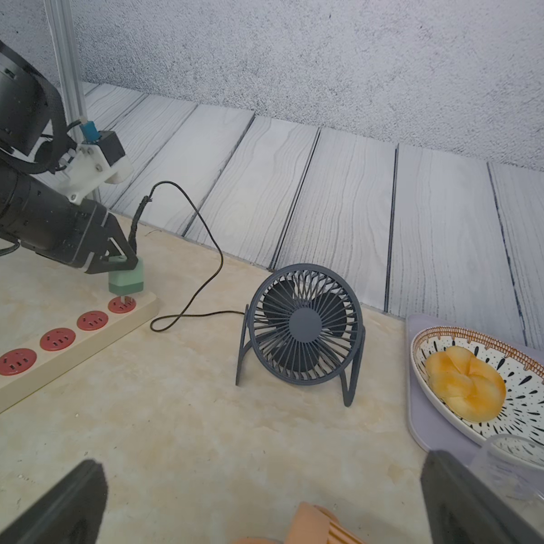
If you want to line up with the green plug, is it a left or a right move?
left
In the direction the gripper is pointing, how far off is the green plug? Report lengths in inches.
11.8 inches
